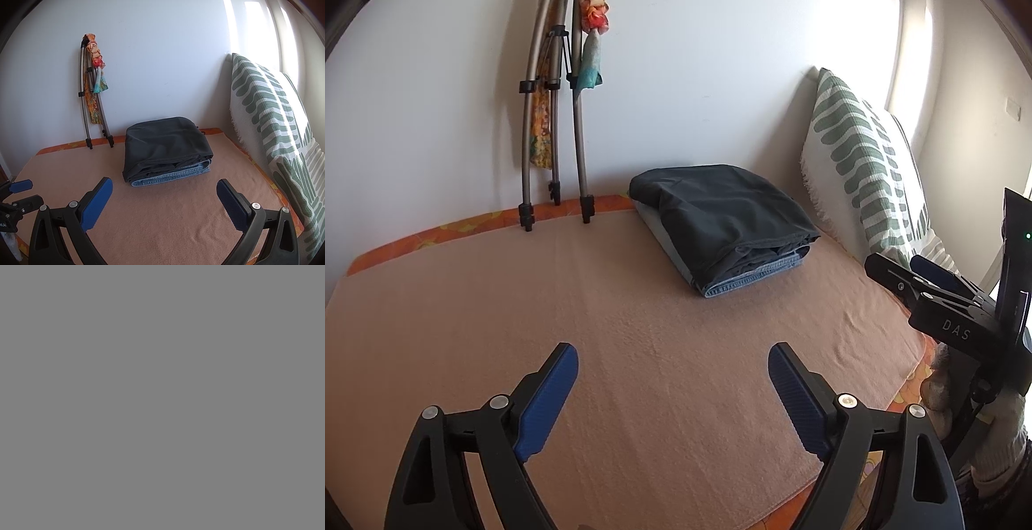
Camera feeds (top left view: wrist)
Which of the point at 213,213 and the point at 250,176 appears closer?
the point at 213,213

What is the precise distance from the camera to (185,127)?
43.3 centimetres

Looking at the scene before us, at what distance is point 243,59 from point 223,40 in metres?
0.150

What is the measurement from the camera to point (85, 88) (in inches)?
16.35

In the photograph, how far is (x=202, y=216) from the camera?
22.8cm

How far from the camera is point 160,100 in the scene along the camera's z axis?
1.839 ft

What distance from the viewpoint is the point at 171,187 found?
0.315 metres

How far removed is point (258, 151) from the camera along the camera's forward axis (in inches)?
15.25

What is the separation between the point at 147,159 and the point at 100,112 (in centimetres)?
33.8

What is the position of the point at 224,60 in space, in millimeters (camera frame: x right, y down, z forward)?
(307, -402, 490)

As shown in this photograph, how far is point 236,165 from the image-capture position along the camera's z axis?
36.9 cm

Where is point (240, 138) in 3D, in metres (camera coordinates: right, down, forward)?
(0.334, -0.004, 0.477)

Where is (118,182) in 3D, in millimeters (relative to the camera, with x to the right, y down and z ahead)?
(-132, 122, 333)

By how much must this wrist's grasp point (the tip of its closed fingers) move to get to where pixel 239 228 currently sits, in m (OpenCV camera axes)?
(0.049, 0.022, -0.073)

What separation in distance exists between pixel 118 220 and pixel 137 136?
26.3 centimetres

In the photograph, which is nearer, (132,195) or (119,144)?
(132,195)

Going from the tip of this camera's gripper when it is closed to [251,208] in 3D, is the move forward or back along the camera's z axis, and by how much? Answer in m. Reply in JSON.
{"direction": "back", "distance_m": 0.072}

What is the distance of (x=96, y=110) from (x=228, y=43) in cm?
73.7

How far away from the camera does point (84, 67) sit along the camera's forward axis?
381 millimetres

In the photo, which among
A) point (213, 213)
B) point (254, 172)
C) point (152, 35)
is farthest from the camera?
point (152, 35)

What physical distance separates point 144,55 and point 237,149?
1.844 ft

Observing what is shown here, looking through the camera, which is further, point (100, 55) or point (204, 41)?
point (204, 41)

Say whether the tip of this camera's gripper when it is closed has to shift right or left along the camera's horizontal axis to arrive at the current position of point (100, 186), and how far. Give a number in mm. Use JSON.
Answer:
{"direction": "left", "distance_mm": 50}

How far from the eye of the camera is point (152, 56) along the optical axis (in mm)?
460

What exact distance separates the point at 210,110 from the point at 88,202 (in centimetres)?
65.3

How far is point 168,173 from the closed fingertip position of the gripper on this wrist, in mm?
202

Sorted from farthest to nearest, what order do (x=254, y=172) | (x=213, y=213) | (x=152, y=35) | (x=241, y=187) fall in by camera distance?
1. (x=152, y=35)
2. (x=254, y=172)
3. (x=241, y=187)
4. (x=213, y=213)
